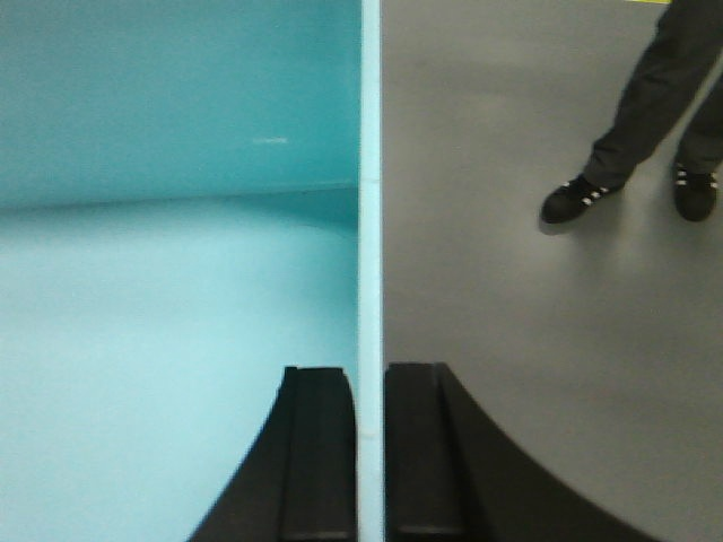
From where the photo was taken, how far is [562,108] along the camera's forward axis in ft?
5.04

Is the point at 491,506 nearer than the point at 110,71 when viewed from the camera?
Yes

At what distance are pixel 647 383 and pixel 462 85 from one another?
868 mm

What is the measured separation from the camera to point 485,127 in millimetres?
1494

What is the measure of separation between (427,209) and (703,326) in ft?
2.48

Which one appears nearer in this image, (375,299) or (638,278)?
(375,299)

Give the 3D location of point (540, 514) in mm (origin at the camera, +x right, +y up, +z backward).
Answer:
(21, -31, -68)

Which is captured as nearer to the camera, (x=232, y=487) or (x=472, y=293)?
(x=232, y=487)

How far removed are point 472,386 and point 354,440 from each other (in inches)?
50.90

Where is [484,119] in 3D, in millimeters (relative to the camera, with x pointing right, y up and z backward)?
(322, 356, -1492)

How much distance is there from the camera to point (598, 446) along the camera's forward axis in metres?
1.30

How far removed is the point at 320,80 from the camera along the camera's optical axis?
240 mm

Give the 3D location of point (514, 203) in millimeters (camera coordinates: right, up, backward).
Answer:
(392, 128, -1452)

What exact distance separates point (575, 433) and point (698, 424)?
0.38m

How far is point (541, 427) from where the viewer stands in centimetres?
123.8

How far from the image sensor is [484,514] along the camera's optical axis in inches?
2.69

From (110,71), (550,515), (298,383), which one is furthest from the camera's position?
(110,71)

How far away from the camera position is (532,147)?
149.6cm

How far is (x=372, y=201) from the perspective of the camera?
13.5 centimetres

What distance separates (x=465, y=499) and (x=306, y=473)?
0.076 feet

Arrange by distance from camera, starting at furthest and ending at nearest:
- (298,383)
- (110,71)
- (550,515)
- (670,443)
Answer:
(670,443) → (110,71) → (298,383) → (550,515)

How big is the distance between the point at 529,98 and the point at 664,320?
667mm

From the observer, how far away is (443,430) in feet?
0.30
